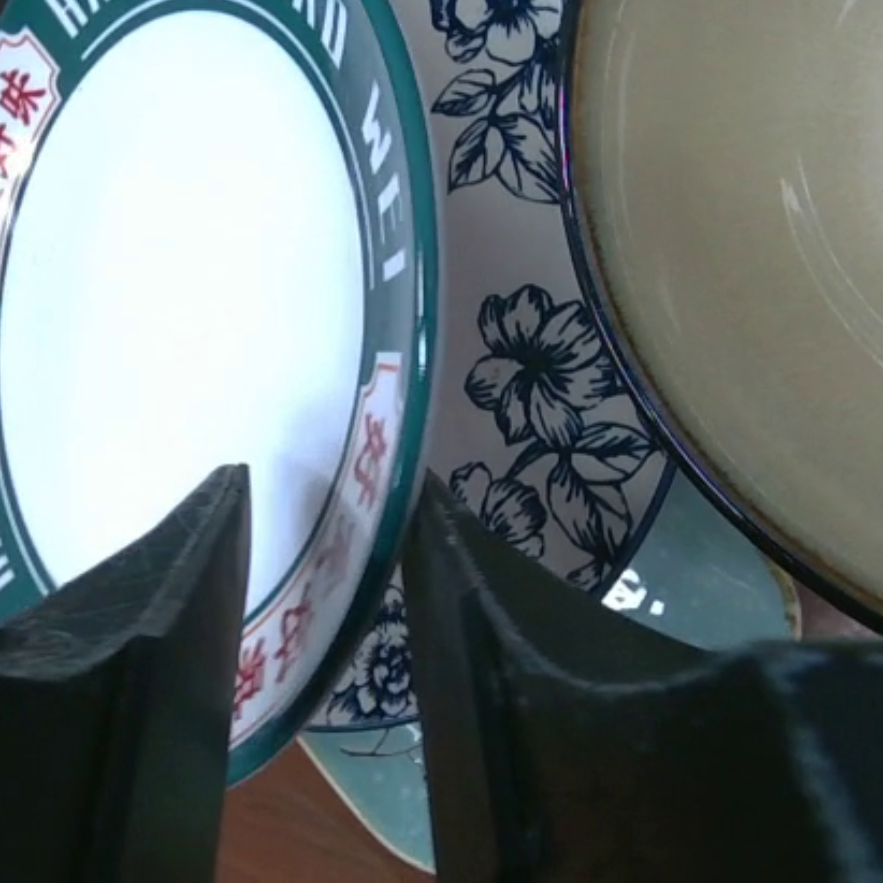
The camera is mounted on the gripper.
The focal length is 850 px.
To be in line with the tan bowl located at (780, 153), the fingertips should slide 6.1 centimeters to the right.
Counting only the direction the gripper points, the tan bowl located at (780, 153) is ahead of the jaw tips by 1.3 centimeters.
